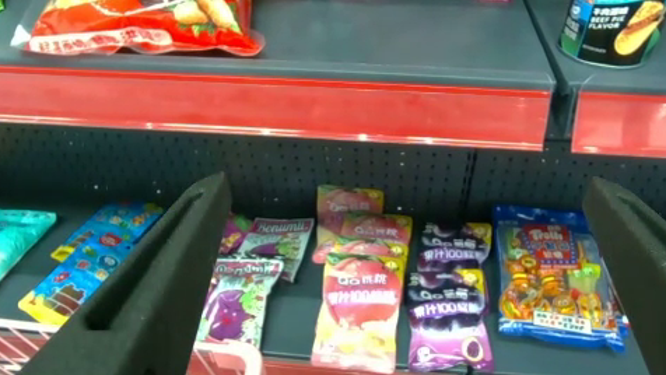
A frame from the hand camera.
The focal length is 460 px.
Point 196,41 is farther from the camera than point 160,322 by 25.4 centimetres.
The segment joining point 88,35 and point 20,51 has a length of 6.7 centimetres.
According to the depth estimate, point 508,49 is 33.9 centimetres from the camera.
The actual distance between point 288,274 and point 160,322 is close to 60.8 centimetres.
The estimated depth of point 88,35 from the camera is 35.5 centimetres.
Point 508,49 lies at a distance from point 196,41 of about 23.1 centimetres.
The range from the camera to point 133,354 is 7.8 centimetres.
